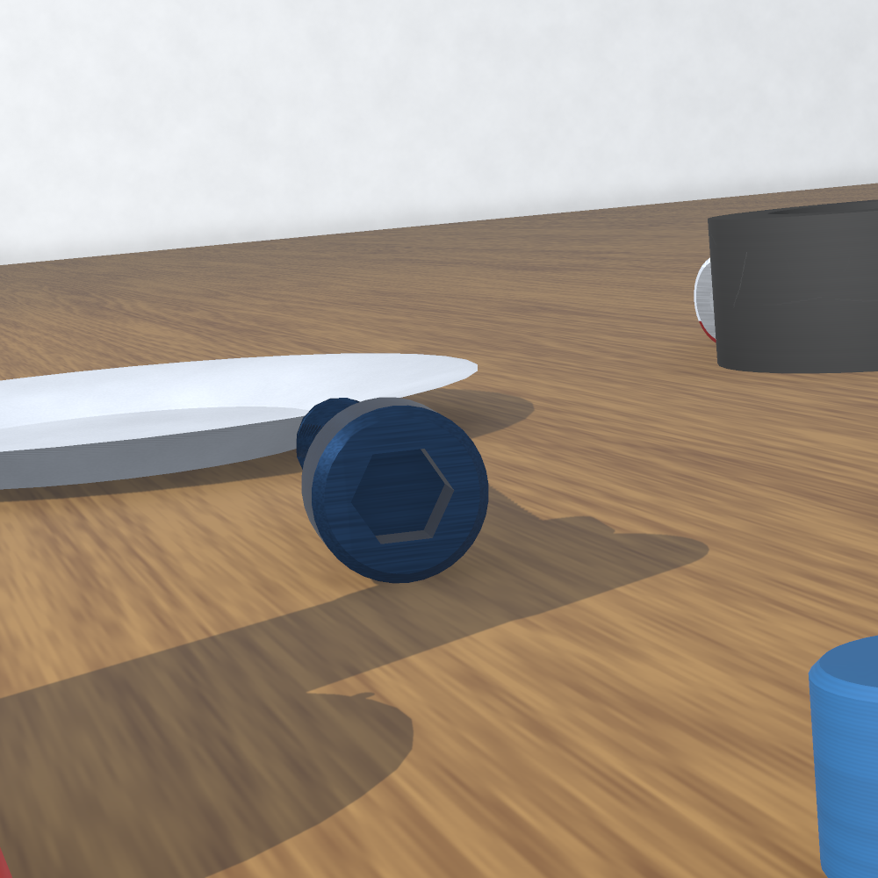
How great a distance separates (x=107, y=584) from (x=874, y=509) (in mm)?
144

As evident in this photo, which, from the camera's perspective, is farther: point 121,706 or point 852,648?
point 121,706

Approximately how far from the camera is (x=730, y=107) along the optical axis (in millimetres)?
3133

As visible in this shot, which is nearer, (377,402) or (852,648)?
(852,648)

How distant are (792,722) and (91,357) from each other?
0.725 metres

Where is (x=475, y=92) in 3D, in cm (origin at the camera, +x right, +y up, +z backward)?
(5.4, 51.7, -301.0)

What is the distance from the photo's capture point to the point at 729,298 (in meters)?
0.642

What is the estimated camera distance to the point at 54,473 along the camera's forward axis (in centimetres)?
50.4

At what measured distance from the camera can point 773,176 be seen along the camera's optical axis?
3.166m

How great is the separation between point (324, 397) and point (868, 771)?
0.432 m

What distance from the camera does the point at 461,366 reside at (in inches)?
22.84

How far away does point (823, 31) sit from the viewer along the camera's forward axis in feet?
10.389

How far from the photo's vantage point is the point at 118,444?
483 mm

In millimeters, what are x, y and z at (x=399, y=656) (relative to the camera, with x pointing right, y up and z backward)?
(-6, -32, -296)

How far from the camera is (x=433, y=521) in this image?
0.352 meters

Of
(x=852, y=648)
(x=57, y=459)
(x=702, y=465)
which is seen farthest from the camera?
(x=57, y=459)

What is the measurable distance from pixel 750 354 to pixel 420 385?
131 millimetres

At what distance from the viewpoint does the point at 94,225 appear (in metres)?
2.865

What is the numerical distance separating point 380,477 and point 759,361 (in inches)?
11.80

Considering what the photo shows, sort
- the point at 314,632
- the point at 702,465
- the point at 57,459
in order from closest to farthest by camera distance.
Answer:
1. the point at 314,632
2. the point at 702,465
3. the point at 57,459

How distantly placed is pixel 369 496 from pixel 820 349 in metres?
0.292

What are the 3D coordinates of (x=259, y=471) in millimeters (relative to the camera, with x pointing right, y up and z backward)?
(-45, -8, -506)

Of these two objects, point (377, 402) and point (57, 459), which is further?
point (57, 459)
